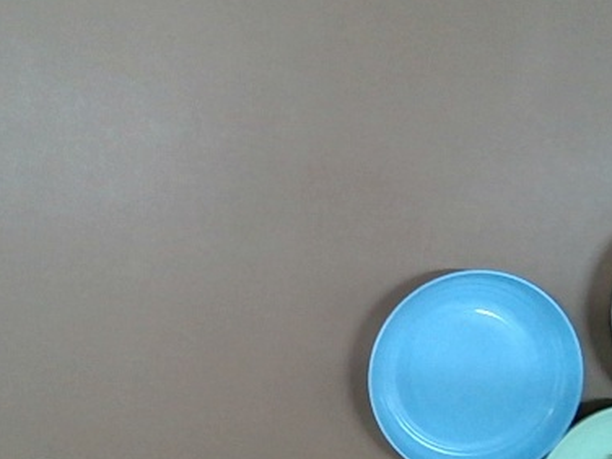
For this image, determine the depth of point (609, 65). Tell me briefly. 59.4 cm, roughly.
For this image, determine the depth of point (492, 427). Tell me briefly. 59.3 cm, roughly.
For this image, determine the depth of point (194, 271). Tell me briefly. 58.2 cm, roughly.
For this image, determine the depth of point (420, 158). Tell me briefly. 58.9 cm, roughly.
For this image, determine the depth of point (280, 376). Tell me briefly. 58.9 cm, roughly.
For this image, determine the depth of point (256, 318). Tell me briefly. 58.6 cm, roughly.
